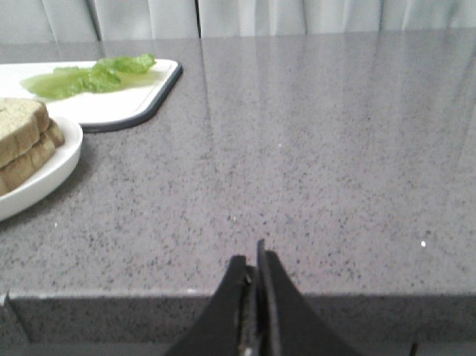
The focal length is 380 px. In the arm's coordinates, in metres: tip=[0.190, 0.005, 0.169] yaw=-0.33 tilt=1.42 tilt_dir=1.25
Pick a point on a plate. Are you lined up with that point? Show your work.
Plate: pixel (61, 164)
Where the gripper would land if it went straight down: below the picture
Offset right in the picture: about -0.137 m
Offset up in the picture: about 0.155 m
Picture right, in the arm's axes = (cos(yaw), sin(yaw)) = (cos(-0.33), sin(-0.33)) = (0.946, -0.324)
Picture up, in the arm's axes = (-sin(yaw), cos(yaw)) = (0.324, 0.946)
Move = offset right * picture right + offset up * picture up = -0.137 * (0.946, -0.324) + 0.155 * (0.324, 0.946) = (-0.079, 0.191) m
New position = tip + move = (0.190, 0.005) + (-0.079, 0.191) = (0.111, 0.196) m
Distance to move = sqrt((-0.079)^2 + 0.191^2) = 0.207 m
Lined up (within 0.02 m)? 0.207 >= 0.02, so no
